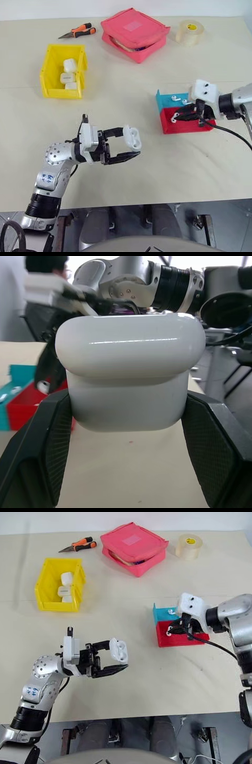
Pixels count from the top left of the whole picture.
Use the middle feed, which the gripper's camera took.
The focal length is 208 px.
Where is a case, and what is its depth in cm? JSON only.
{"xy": [128, 368], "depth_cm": 7.3}
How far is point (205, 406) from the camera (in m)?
0.075
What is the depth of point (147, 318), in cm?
7.5
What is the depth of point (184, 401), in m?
0.086
